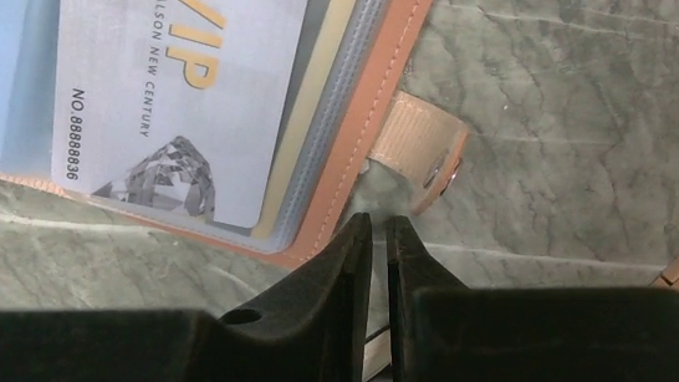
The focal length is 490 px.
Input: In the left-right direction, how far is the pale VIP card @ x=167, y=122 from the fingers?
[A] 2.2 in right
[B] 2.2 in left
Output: B
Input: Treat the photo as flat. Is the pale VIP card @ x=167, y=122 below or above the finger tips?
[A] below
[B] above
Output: B
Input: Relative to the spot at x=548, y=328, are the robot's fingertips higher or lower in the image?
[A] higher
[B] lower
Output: A
